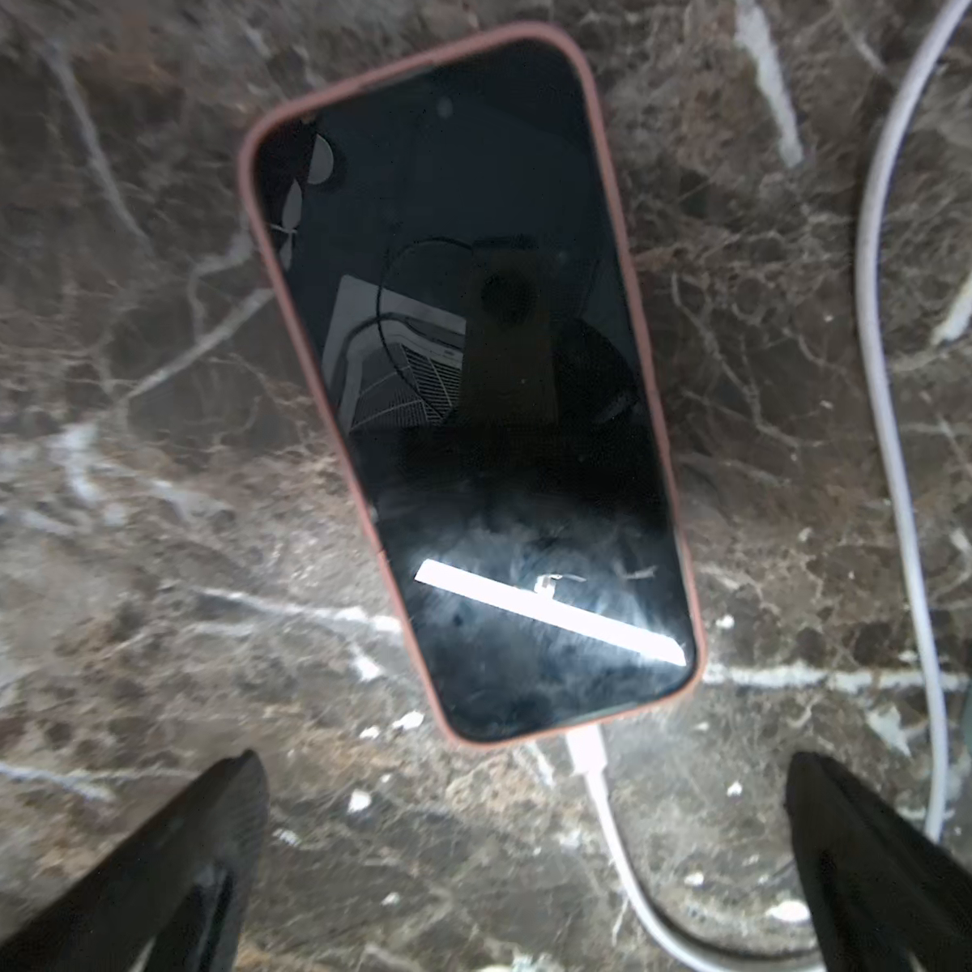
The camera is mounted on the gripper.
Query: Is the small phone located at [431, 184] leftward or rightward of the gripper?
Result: Left
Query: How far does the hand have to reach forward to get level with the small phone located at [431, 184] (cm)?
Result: About 6.4 centimeters
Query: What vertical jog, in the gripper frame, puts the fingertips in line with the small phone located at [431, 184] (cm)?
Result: 8.7 centimeters up
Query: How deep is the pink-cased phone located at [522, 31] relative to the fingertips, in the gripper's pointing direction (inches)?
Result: About 2.8 inches
